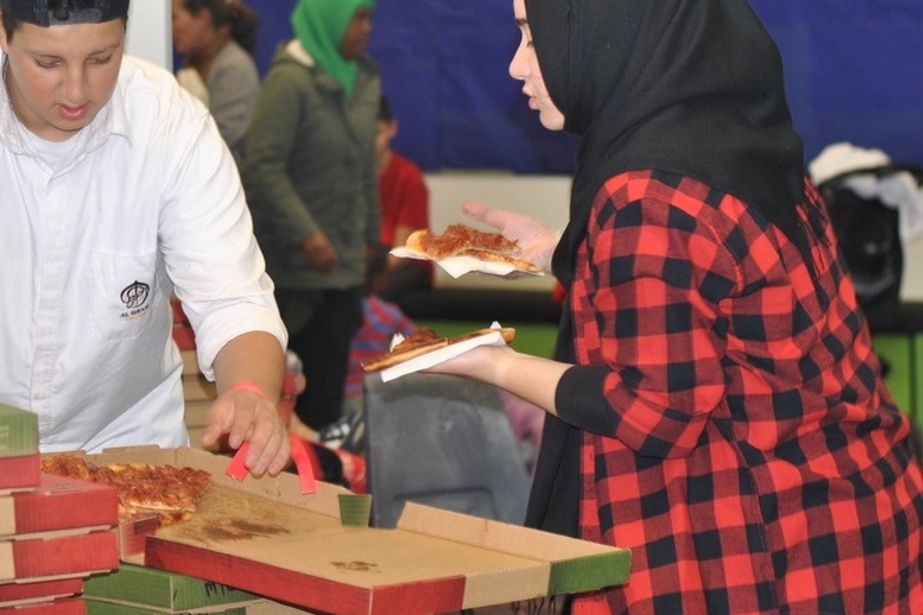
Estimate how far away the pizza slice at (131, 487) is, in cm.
369.4
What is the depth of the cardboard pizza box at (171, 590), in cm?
344.9
